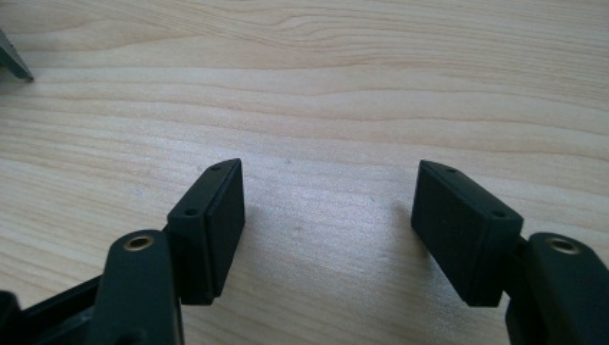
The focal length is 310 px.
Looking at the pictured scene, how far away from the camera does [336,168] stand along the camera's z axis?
11.7 centimetres

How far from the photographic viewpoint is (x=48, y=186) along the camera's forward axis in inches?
4.46

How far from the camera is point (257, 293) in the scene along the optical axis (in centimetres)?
9.6

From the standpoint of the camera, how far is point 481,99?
13.3 cm

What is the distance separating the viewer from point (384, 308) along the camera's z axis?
0.094 m

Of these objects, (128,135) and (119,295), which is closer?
(119,295)

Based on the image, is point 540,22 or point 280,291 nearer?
point 280,291

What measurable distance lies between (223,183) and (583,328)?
0.073m

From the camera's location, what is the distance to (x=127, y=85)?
137 mm

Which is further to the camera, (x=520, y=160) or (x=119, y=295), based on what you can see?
(x=520, y=160)

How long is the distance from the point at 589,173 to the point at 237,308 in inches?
5.29

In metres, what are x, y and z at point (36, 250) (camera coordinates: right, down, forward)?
(-0.088, 0.026, 0.102)

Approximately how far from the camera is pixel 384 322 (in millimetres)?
92

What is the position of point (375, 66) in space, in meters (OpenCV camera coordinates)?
(0.033, -0.048, 0.142)

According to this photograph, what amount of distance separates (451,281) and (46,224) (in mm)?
128

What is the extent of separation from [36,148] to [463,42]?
0.192 meters

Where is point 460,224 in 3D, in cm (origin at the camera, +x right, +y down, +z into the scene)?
(3.5, 1.2, 7.1)

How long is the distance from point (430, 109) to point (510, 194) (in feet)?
0.146

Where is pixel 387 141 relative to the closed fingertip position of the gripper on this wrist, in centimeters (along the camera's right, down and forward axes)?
(2.4, -1.9, 1.0)

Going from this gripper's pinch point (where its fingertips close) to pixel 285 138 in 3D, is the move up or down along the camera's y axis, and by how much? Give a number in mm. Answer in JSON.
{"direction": "up", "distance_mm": 20}

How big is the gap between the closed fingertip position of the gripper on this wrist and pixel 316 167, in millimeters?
10

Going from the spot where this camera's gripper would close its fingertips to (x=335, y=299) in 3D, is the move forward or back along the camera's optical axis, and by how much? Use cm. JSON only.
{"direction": "back", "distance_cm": 1.7}

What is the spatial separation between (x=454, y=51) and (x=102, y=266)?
6.67 inches

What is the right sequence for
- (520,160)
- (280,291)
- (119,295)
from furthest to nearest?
(520,160), (280,291), (119,295)

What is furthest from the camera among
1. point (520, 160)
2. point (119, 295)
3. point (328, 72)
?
point (328, 72)

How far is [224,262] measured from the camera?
0.076 meters

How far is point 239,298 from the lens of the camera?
9.5 centimetres
